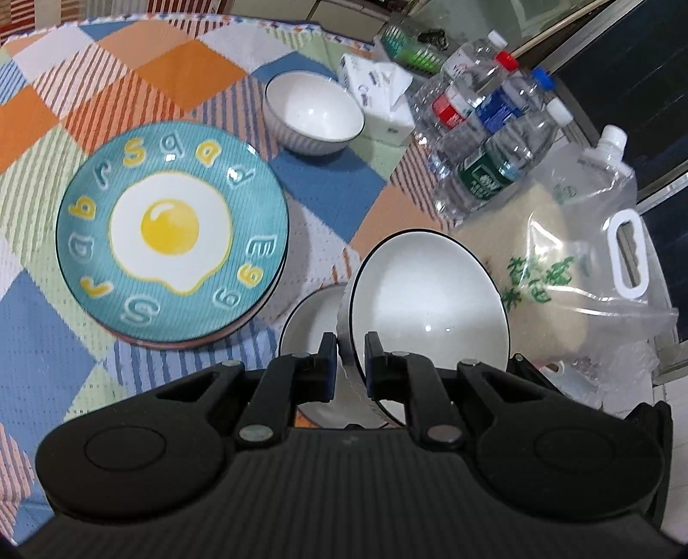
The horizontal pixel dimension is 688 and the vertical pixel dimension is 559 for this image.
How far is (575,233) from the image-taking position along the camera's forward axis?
281mm

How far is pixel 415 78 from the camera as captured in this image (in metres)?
0.480

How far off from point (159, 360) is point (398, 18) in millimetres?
607

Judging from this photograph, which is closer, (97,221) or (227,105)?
(97,221)

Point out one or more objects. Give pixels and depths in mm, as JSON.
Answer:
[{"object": "checked tablecloth", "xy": [108, 78], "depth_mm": 272}, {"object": "tissue pack", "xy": [379, 95], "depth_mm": 394}, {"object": "teal fried-egg plate", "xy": [172, 232], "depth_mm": 240}]

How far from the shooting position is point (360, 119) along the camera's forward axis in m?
0.352

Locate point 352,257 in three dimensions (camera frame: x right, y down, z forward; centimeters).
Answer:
(0.5, -0.9, 34.5)

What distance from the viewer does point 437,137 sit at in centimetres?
45.6

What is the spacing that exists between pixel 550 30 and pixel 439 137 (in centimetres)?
61.0

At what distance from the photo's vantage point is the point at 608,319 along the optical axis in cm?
25.5

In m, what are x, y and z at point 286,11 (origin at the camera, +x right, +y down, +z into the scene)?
(-0.249, -1.034, 0.982)

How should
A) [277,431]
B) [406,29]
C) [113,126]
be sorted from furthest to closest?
1. [406,29]
2. [113,126]
3. [277,431]

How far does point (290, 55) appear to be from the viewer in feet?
1.422

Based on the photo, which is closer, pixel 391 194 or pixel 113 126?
pixel 113 126

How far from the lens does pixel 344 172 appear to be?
15.22 inches

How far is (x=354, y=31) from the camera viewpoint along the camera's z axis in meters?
1.166

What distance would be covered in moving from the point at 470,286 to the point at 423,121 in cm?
36.8

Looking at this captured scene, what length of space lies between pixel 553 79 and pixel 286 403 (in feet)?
3.354
